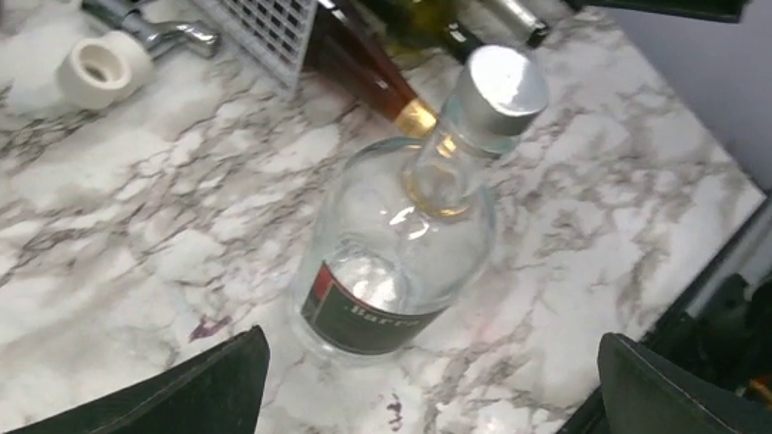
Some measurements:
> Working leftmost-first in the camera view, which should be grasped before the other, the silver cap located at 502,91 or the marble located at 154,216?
The marble.
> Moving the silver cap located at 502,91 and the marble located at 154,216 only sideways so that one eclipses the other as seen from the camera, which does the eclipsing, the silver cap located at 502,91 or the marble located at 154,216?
The silver cap.
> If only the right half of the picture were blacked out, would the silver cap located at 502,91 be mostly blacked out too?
Yes.
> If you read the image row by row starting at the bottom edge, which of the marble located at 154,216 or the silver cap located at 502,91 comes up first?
The marble.
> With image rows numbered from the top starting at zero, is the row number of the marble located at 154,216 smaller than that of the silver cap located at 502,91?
No.
